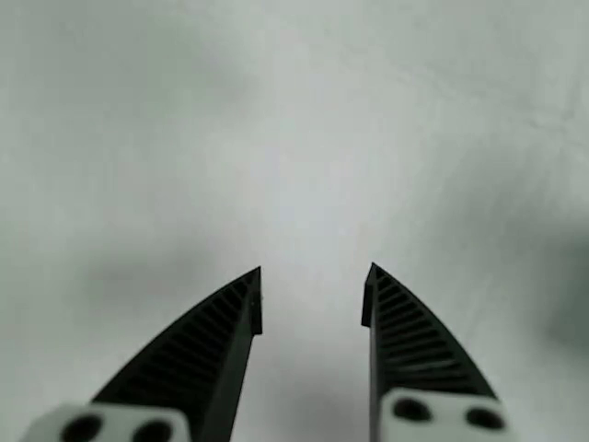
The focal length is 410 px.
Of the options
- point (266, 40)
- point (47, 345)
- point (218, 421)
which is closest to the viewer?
point (218, 421)

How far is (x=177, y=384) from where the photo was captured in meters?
0.086

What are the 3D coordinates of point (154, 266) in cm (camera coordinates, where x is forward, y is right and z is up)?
(23.3, -7.8, -2.5)

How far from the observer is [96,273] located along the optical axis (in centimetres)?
23.8

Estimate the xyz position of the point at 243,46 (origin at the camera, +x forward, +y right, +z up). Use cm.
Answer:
(20.1, -2.4, 8.4)

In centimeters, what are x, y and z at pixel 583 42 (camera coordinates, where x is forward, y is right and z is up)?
(18.5, 13.0, 8.0)

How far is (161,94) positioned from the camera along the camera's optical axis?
212 mm

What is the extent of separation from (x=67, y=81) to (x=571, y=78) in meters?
0.246

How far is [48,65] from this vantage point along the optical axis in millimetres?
217

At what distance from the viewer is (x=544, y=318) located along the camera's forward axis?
0.213m

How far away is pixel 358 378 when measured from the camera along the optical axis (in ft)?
0.758

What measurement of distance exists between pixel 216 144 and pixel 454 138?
117mm

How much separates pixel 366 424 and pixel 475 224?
127 millimetres

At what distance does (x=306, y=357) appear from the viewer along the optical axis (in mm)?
232

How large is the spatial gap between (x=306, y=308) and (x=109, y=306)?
11.5 cm

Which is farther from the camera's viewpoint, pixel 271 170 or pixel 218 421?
pixel 271 170

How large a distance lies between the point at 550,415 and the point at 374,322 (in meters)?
0.185

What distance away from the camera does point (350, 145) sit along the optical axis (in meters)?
0.204

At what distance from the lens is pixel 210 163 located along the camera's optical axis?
0.709ft

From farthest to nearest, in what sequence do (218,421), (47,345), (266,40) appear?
(47,345)
(266,40)
(218,421)

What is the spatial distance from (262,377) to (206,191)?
4.33 inches

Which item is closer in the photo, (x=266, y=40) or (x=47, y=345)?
(x=266, y=40)
